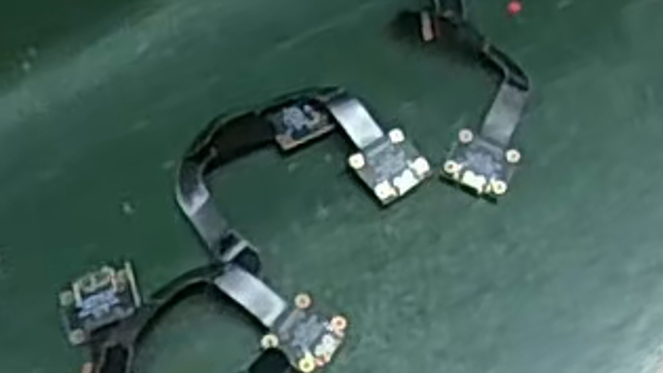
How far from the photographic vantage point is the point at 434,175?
1.227 feet

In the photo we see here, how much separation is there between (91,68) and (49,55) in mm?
14

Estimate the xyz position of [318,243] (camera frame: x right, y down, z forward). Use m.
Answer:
(-0.004, 0.017, 0.361)

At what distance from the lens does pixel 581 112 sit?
389mm

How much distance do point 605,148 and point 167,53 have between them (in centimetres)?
14.5

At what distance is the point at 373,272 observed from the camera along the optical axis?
0.357 m

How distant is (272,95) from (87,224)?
0.069 metres

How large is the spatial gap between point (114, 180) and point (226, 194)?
0.109 feet

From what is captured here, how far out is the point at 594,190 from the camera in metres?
0.375

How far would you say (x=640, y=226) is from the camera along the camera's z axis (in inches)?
14.56

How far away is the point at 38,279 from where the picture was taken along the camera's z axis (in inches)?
13.84

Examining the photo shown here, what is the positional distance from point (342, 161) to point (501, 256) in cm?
5.8

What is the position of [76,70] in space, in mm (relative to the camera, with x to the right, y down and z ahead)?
(-79, -36, 386)

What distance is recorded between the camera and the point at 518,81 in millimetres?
389

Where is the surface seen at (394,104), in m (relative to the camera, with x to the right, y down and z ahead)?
(0.020, -0.026, 0.383)

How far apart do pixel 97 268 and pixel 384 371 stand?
0.285 feet

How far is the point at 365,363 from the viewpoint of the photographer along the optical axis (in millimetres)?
342

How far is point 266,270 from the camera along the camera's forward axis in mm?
356
